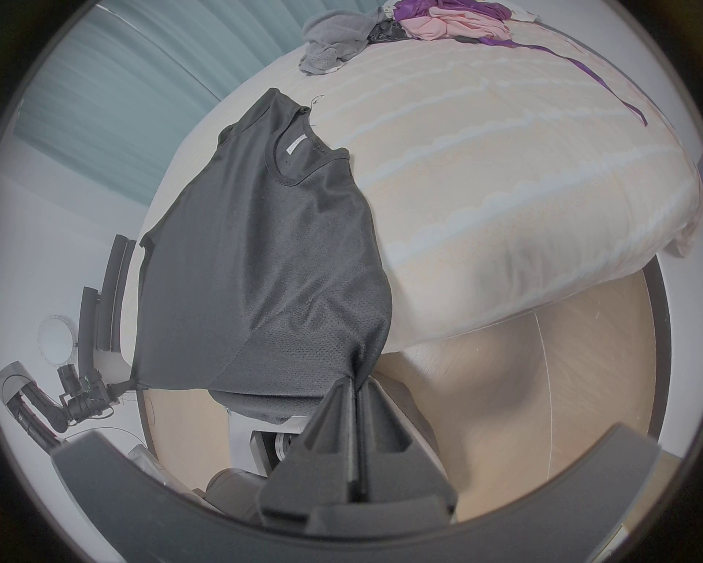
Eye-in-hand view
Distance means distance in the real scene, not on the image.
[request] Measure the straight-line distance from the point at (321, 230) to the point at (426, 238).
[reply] 8.4 centimeters.
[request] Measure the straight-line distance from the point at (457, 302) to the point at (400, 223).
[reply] 6.9 centimeters.
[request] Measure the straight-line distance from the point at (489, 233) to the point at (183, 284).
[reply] 37.4 centimeters.
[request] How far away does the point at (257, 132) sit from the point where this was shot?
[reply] 24.2 centimeters.
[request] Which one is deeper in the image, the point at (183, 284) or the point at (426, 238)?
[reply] The point at (183, 284).
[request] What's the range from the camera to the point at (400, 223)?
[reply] 13.3 centimeters.
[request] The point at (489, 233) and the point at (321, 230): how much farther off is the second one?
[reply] 4.9 centimeters.
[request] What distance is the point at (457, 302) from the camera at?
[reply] 11.5 centimeters.
